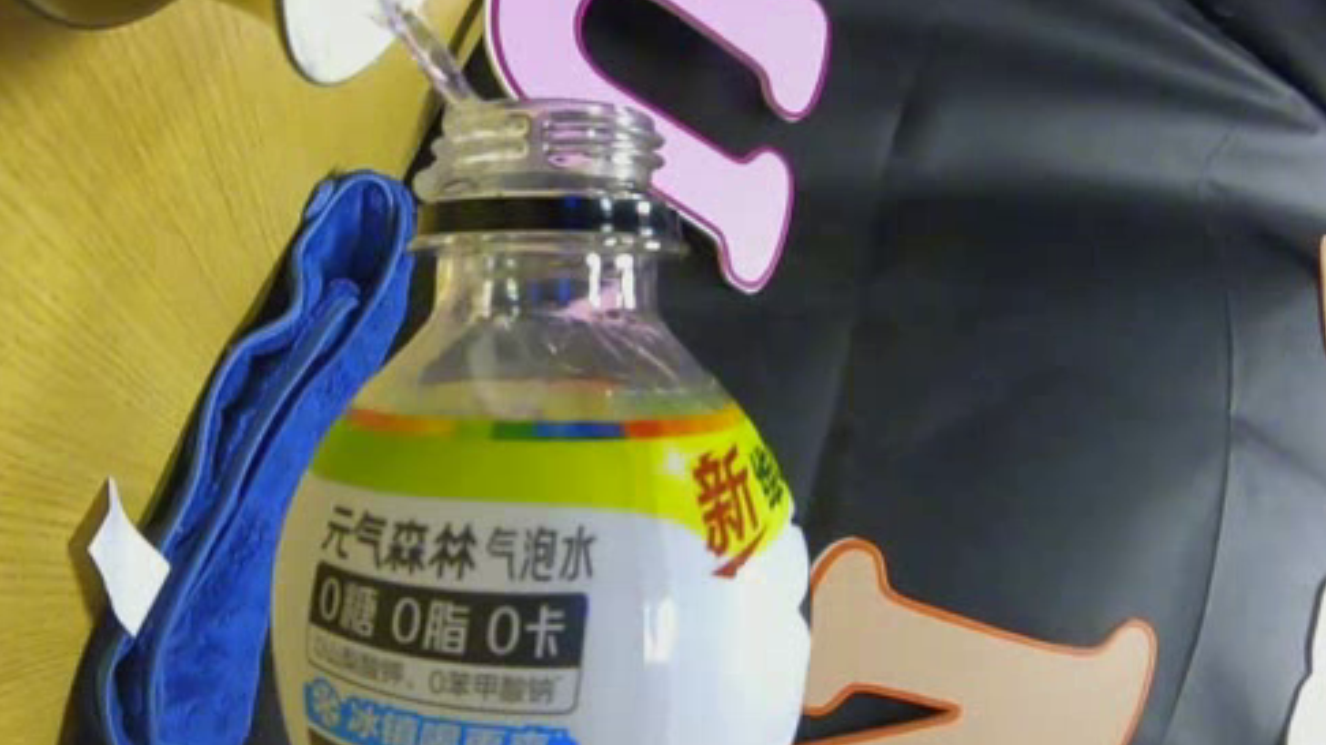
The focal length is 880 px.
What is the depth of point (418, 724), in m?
0.076
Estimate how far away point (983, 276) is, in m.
0.693
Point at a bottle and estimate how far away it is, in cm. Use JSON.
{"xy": [541, 544], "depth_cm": 7.5}
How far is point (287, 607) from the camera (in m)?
0.085
